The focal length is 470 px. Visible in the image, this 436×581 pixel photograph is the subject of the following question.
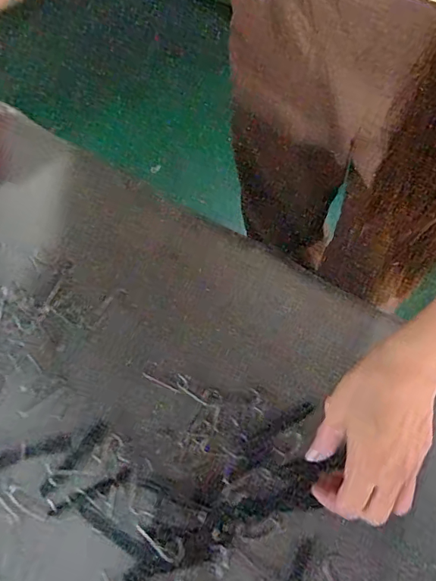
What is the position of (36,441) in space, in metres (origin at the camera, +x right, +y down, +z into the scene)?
(-0.149, 0.124, 0.412)

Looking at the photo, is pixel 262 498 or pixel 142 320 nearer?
pixel 262 498

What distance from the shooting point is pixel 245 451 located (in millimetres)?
402

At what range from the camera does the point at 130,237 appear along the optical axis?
0.448 m

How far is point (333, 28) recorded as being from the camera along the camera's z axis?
0.359 meters

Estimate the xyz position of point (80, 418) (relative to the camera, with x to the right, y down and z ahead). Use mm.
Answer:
(-115, 107, 418)

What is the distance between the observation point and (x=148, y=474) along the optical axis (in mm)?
401

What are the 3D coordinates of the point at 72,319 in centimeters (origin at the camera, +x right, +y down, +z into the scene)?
(-13.3, 2.5, 44.6)

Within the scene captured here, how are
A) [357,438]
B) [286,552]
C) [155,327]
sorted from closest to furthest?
1. [357,438]
2. [286,552]
3. [155,327]

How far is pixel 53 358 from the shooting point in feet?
1.431

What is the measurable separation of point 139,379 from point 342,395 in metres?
0.184

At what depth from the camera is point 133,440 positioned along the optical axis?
1.349 ft

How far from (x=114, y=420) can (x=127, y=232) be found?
16.7cm

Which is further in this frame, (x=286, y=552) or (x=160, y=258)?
(x=160, y=258)

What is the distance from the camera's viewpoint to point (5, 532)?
396 millimetres

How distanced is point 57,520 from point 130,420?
89 mm

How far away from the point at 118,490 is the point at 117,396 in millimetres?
73

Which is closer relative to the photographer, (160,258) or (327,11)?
(327,11)

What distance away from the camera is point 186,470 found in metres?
0.401

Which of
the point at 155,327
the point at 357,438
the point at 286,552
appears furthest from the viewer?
the point at 155,327

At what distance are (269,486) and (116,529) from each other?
0.405 feet

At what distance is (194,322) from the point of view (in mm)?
442

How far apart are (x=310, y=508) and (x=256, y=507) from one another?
43 mm
